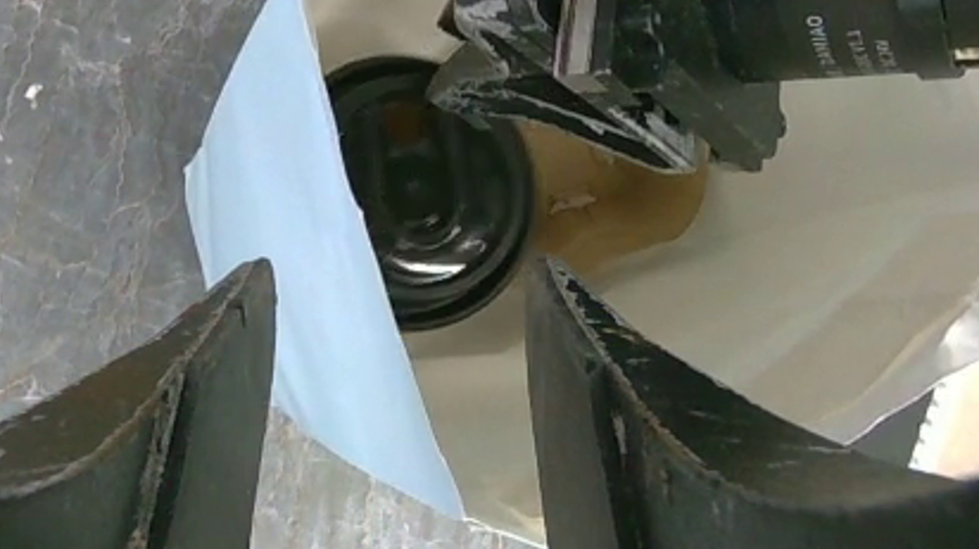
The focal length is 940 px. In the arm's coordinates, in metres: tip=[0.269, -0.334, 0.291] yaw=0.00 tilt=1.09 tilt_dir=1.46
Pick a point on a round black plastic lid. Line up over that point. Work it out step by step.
Round black plastic lid: pixel (445, 193)
Going straight down, the gripper lands at: (360, 290)
Gap right in the picture ≈ 0.042 m
Gap up in the picture ≈ 0.036 m
Picture right, in the arm's axes = (cos(yaw), sin(yaw)) = (cos(0.00), sin(0.00)) = (1.000, 0.000)
Picture up, in the arm's axes = (-sin(yaw), cos(yaw)) = (0.000, 1.000)
Move = gap right × picture right + gap up × picture up = 0.042 × (1.000, 0.000) + 0.036 × (0.000, 1.000) = (0.042, 0.036) m
Target = tip + move = (0.269, -0.334) + (0.042, 0.036) = (0.311, -0.298) m
Distance to move = √(0.042² + 0.036²) = 0.055 m
Already lined up (within 0.02 m)? 0.055 ≥ 0.02, so no
